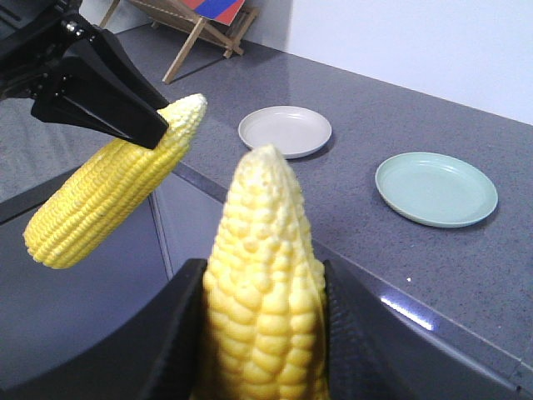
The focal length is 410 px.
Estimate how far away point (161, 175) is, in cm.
31.4
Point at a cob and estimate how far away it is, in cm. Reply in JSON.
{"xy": [125, 171], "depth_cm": 30.2}
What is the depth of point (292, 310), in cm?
9.9
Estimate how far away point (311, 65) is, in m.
1.255
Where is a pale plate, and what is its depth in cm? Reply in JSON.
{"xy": [435, 189], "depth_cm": 76.6}
